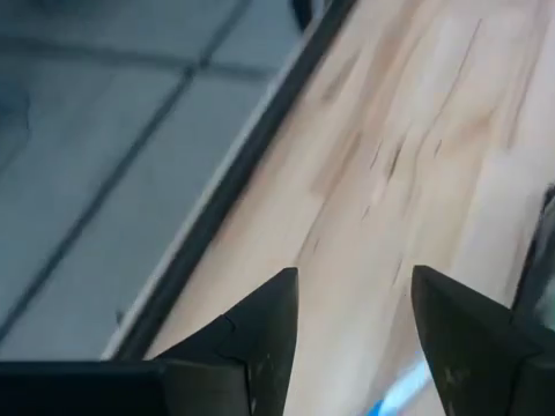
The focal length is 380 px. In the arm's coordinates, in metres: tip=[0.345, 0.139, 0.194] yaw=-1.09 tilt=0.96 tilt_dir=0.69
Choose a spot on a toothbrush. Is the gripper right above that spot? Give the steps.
Toothbrush: pixel (411, 383)
Going straight down, the gripper lands at: (419, 385)
Error right in the picture ≈ -0.007 m
Error up in the picture ≈ 0.002 m
Picture right, in the arm's axes = (cos(yaw), sin(yaw)) = (cos(-1.09), sin(-1.09)) = (0.462, -0.887)
Picture up, in the arm's axes = (-sin(yaw), cos(yaw)) = (0.887, 0.462)
Move = error right × picture right + error up × picture up = -0.007 × (0.462, -0.887) + 0.002 × (0.887, 0.462) = (-0.001, 0.007) m
Goal = tip + move = (0.345, 0.139) + (-0.001, 0.007) = (0.344, 0.146) m
Length of the move = √((-0.001)² + 0.007²) = 0.007 m
Lined up (within 0.02 m)? 0.007 < 0.02, so yes
